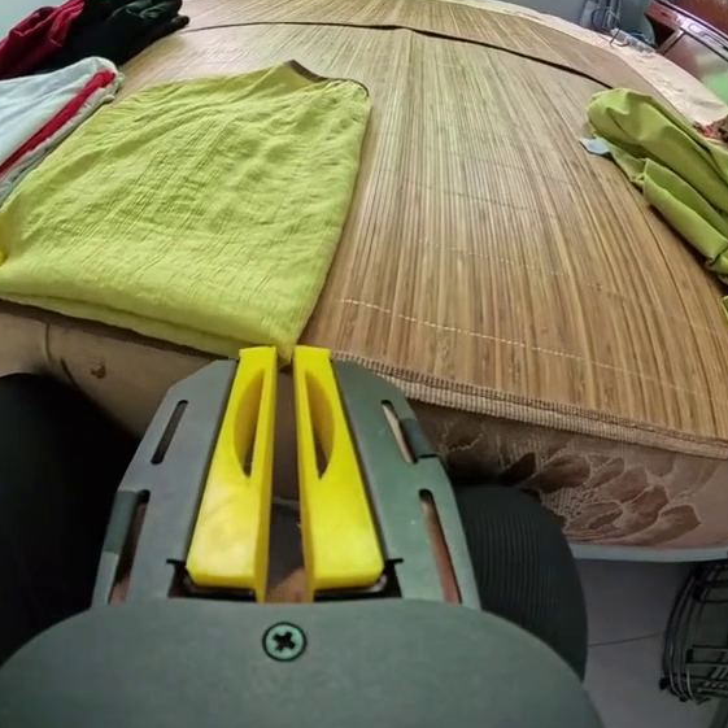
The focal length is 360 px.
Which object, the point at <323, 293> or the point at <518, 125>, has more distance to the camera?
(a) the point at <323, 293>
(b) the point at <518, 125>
b
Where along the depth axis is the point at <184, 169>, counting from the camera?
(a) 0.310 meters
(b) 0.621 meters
a
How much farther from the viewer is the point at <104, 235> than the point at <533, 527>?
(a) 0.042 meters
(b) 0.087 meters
a
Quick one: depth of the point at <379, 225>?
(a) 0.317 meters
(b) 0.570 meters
a
